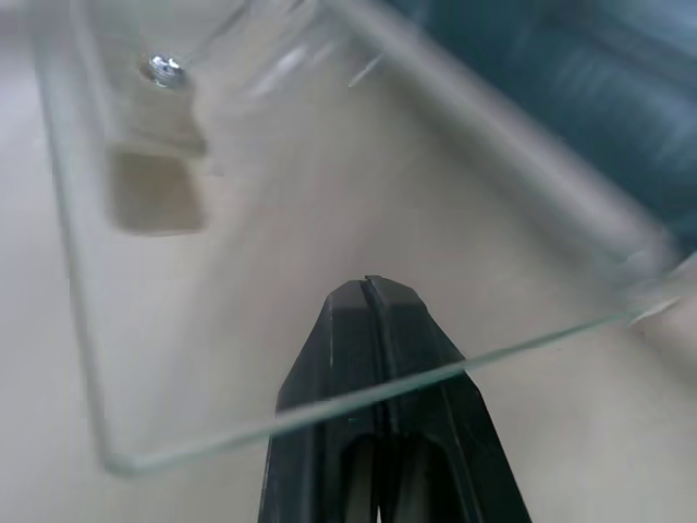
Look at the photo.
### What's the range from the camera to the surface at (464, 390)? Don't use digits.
Sixty-four millimetres.

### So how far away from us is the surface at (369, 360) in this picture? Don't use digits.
Sixty-six millimetres.

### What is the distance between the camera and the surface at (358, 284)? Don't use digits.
Eighty-two millimetres.

